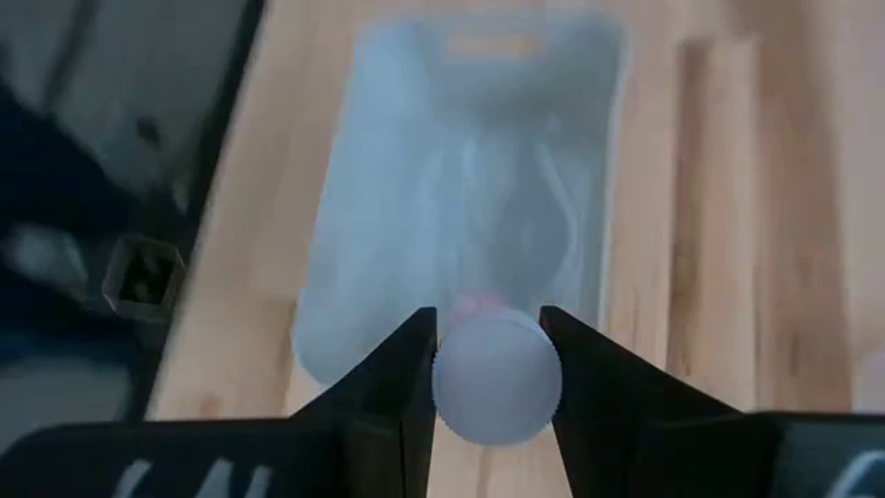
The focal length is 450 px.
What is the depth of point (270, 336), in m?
0.29
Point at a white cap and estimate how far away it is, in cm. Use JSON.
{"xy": [495, 364], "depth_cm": 8.8}
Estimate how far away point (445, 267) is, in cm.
28.0
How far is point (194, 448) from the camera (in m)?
0.04
